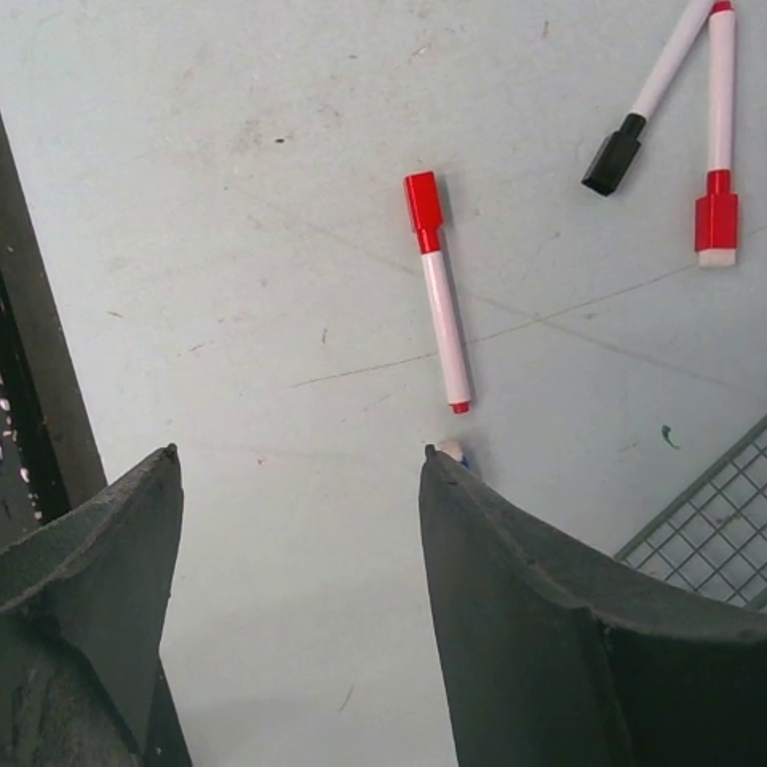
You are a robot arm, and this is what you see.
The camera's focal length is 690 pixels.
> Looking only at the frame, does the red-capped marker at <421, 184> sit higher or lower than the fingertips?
higher
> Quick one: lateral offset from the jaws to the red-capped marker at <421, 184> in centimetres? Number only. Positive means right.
+5.1
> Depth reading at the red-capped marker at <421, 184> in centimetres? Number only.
29.3
